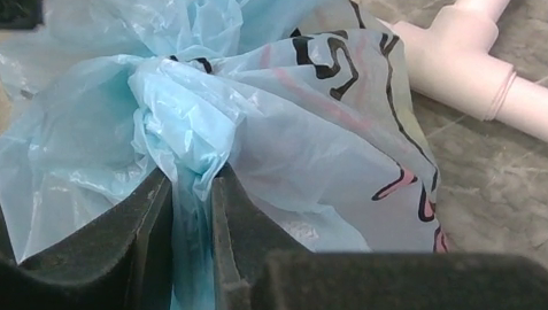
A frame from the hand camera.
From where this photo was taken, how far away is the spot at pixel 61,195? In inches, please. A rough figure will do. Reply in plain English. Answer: The distance from the camera to the spot at pixel 61,195 is 7 in.
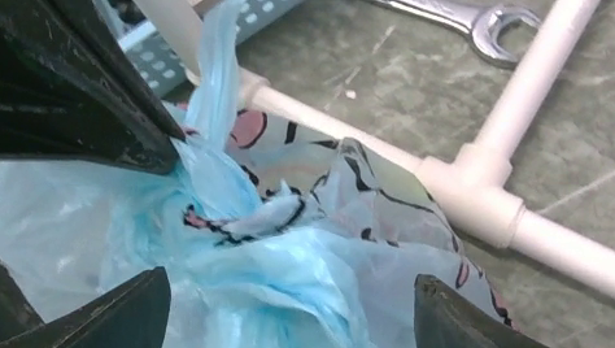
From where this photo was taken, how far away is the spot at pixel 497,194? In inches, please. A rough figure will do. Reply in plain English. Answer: The distance from the camera to the spot at pixel 497,194 is 13 in.
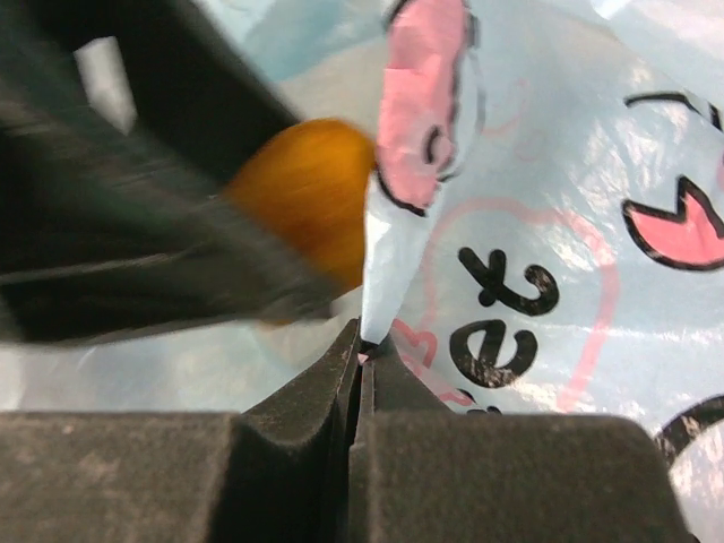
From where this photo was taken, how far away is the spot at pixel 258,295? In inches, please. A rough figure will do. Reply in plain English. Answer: The distance from the camera to the spot at pixel 258,295 is 5 in.
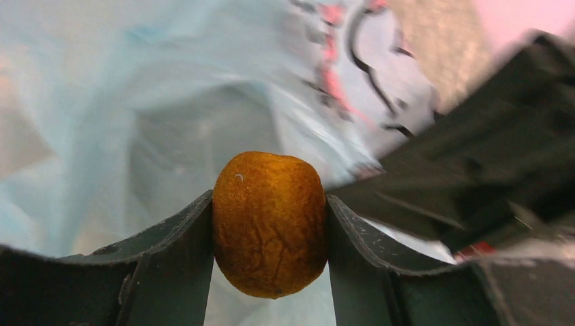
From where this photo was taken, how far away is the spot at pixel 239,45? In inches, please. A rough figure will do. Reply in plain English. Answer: The distance from the camera to the spot at pixel 239,45 is 10 in.
